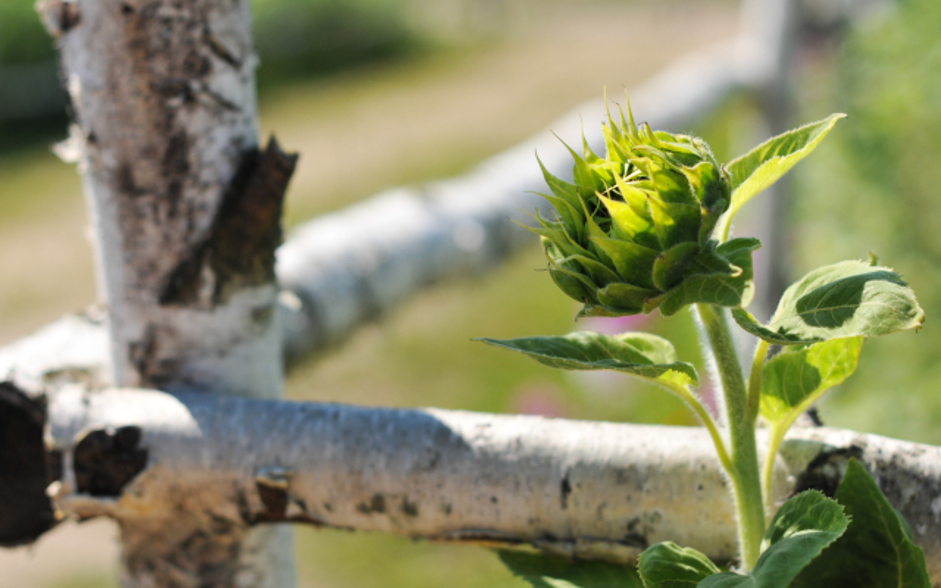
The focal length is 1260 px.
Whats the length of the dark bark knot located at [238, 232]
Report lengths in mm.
From one end to the other, the dark bark knot located at [238, 232] is roughly 98 millimeters.
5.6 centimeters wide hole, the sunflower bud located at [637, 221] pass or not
no
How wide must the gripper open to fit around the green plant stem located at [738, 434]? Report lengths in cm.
The green plant stem located at [738, 434] has a width of 0.9 centimeters.
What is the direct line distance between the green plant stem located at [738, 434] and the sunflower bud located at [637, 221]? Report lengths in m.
The distance separating the green plant stem located at [738, 434] and the sunflower bud located at [637, 221] is roughly 0.099 meters.
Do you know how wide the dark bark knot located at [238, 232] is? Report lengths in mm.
The span of the dark bark knot located at [238, 232] from edge to edge is 38 millimeters.
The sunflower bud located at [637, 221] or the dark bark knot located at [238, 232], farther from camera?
Checking the sunflower bud located at [637, 221] against the dark bark knot located at [238, 232], the farther from the camera turns out to be the dark bark knot.
